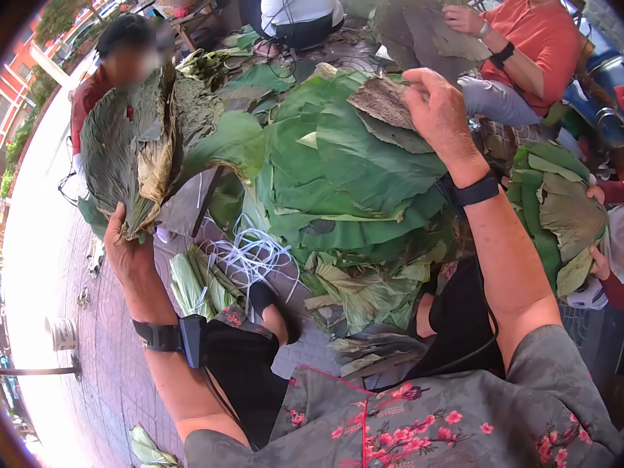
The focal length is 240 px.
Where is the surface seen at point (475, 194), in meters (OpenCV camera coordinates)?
(0.184, -0.046, 0.223)

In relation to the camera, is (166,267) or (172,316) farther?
(166,267)

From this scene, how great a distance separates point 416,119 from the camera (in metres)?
0.248

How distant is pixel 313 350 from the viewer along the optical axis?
0.769 metres

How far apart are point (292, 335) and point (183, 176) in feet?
2.233

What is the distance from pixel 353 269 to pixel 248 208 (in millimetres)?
426

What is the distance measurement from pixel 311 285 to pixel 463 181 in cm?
64.2

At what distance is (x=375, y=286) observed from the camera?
738mm

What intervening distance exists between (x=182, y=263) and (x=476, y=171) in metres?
0.869

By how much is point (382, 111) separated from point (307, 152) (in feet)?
0.631

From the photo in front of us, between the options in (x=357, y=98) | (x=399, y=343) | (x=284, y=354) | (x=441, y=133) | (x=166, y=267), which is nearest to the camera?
(x=441, y=133)

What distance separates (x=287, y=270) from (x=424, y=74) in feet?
2.354

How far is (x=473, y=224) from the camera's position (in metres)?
0.250

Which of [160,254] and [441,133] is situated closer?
[441,133]

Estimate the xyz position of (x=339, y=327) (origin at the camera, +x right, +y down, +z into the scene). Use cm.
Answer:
(8.7, 30.9, 74.5)

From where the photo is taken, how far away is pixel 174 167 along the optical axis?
0.833ft

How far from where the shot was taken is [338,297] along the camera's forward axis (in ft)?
2.479

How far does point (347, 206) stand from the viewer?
0.451 meters

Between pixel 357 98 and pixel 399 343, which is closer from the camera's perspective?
pixel 357 98

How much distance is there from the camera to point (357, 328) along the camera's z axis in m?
0.734

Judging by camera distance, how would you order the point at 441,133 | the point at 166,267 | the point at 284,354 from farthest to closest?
1. the point at 166,267
2. the point at 284,354
3. the point at 441,133

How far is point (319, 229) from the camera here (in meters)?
0.484

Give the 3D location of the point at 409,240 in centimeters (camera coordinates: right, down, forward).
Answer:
(27.1, 1.9, 63.3)
